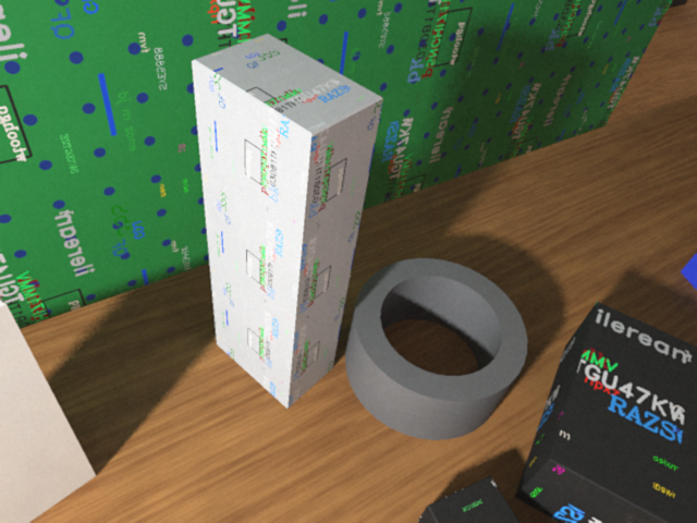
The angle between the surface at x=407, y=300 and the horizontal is 90 degrees.
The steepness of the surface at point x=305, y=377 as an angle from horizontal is 90 degrees.
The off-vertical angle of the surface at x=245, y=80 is 90 degrees.
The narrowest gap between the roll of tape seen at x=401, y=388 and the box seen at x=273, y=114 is 0.009 meters.
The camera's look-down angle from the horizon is 47 degrees.
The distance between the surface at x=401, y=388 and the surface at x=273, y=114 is 0.173 meters.
